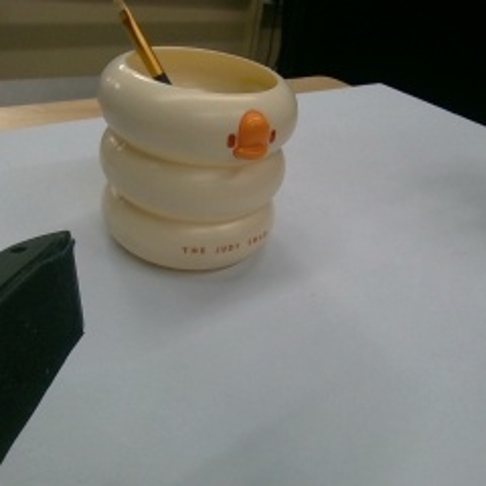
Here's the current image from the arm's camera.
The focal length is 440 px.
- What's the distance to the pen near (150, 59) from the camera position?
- 23.1 cm.
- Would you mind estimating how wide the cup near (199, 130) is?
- The cup near (199, 130): about 9.8 cm.
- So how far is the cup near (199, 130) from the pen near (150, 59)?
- Around 6.6 cm, point to point.
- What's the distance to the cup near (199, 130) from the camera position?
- 19.6 cm from the camera.
